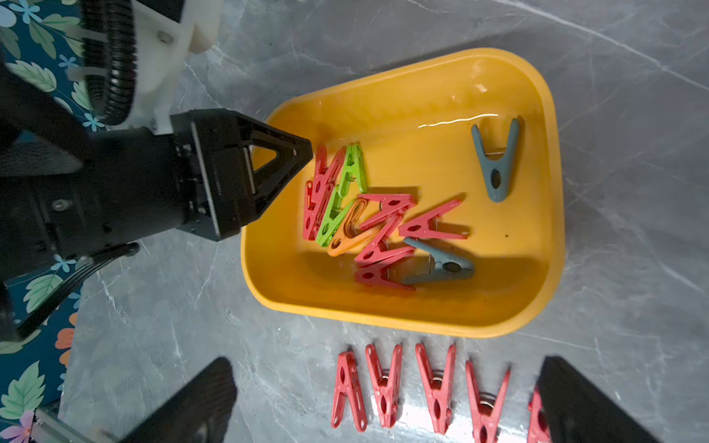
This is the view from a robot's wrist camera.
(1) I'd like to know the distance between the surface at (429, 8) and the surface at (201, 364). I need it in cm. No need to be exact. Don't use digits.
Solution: forty-three centimetres
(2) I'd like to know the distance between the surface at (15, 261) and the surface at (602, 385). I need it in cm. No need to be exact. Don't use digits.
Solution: thirty centimetres
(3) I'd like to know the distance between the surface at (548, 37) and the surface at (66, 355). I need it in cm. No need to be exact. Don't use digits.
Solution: eighty-six centimetres
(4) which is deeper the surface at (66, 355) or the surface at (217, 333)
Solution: the surface at (66, 355)
